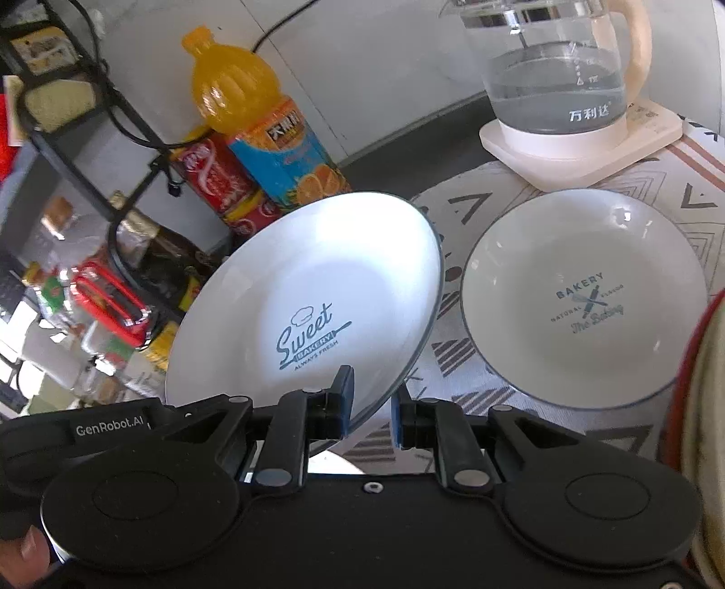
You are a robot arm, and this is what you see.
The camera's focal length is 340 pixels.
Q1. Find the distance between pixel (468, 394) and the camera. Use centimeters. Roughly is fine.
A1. Approximately 20 centimeters.

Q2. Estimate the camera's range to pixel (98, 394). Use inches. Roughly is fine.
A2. Approximately 12 inches.

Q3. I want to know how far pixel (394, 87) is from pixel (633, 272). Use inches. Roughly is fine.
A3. Approximately 13 inches.

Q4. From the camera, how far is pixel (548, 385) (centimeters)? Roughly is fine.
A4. Approximately 17 centimeters.

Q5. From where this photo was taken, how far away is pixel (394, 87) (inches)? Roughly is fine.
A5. Approximately 14 inches.

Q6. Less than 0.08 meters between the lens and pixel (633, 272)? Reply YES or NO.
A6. NO.

